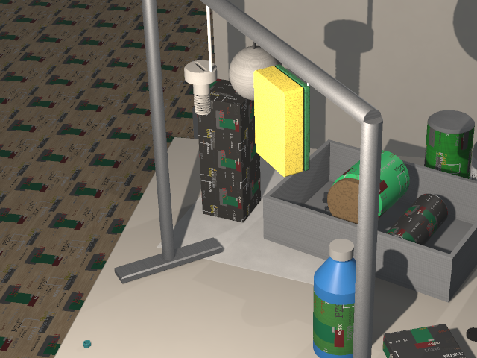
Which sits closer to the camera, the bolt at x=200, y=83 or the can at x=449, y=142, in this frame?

The nearer to the camera, of the bolt at x=200, y=83 and the can at x=449, y=142, is the bolt.

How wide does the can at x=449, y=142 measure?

The can at x=449, y=142 is approximately 0.07 m in width.

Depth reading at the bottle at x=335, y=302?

Judging by eye, the bottle at x=335, y=302 is 1.29 m from the camera.

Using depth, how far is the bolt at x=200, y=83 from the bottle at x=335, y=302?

The direct distance between the bolt at x=200, y=83 and the bottle at x=335, y=302 works out to 0.32 m.

